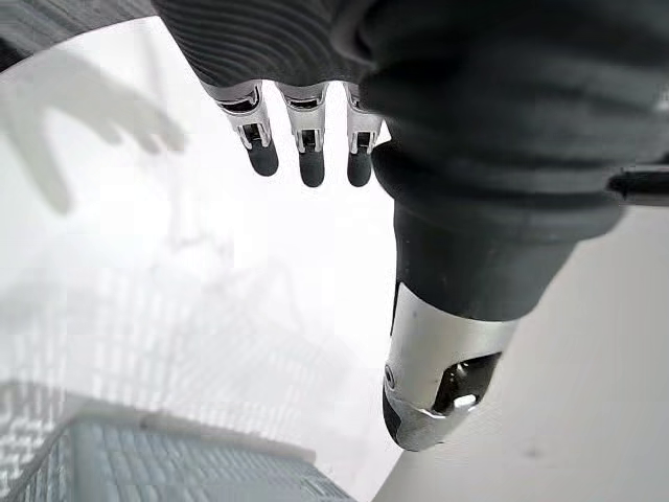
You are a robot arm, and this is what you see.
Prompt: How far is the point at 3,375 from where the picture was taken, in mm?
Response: Roughly 234 mm from the viewpoint.

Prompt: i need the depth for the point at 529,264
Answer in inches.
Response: Around 2.6 in.

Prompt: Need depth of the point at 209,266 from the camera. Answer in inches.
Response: Roughly 13.1 in.

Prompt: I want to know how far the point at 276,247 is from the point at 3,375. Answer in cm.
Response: It comes to 25.1 cm.

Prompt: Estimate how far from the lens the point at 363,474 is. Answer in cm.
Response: Its depth is about 62.9 cm.

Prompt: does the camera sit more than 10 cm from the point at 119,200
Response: Yes

